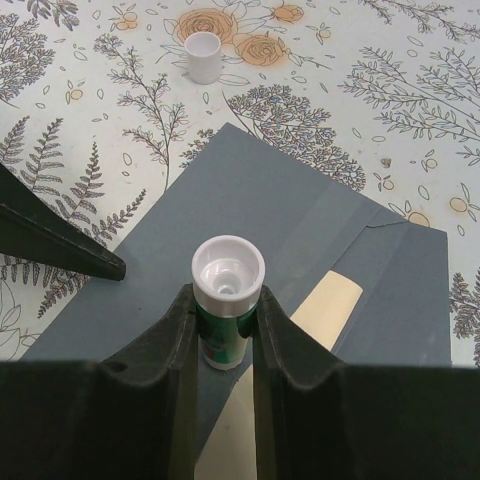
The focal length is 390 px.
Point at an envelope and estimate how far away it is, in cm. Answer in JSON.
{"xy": [313, 227], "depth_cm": 19.2}
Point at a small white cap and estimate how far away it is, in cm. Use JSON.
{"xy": [202, 45], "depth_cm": 22.2}
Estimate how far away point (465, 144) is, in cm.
21.2
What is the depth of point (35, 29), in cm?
25.4
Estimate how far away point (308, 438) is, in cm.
4.1
